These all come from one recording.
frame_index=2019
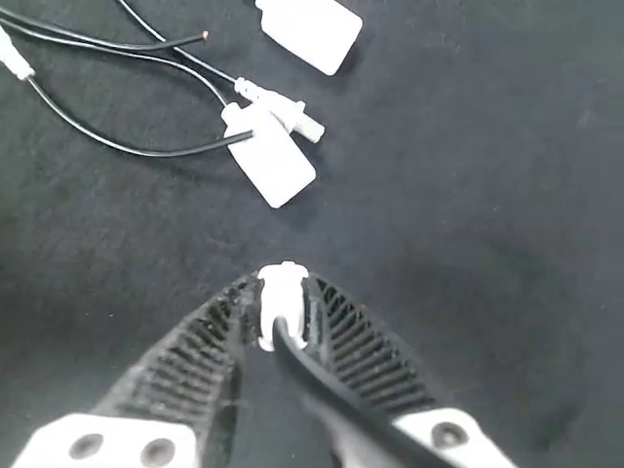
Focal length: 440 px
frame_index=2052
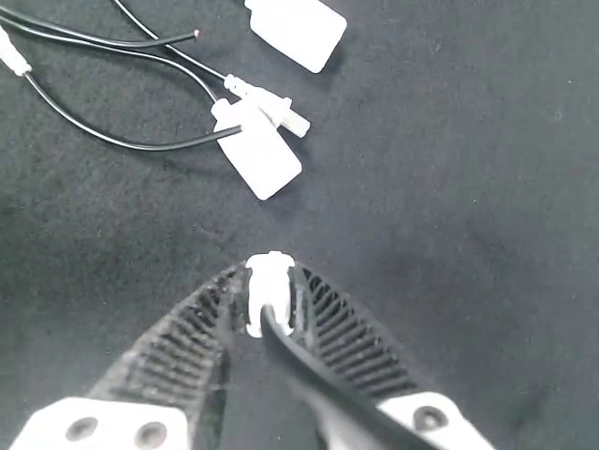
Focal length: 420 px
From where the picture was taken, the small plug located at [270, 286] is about 0.123 m away.
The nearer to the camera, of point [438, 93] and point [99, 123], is point [99, 123].
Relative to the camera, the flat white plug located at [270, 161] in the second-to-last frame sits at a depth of 0.223 m.
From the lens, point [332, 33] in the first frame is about 0.234 m away.
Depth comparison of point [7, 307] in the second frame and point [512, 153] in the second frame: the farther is point [512, 153] in the second frame.
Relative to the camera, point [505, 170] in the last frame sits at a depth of 0.279 m.
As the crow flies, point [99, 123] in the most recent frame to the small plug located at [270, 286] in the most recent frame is 0.162 m.
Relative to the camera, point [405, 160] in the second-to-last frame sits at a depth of 0.262 m.
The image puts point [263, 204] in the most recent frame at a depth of 0.244 m.
